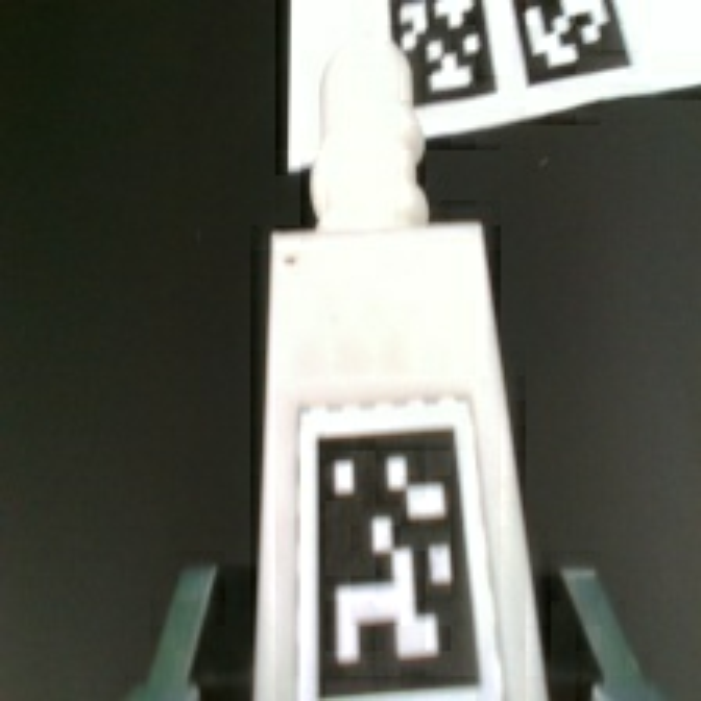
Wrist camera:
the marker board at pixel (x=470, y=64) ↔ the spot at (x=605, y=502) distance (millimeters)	132
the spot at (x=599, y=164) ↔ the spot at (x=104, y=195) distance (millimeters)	228
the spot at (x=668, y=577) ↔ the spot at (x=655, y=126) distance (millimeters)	116
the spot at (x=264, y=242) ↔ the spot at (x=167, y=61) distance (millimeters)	98
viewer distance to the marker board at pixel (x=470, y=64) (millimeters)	240
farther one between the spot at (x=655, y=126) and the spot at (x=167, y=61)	spot at (x=167, y=61)
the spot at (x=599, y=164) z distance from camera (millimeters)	214
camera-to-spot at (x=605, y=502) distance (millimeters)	168
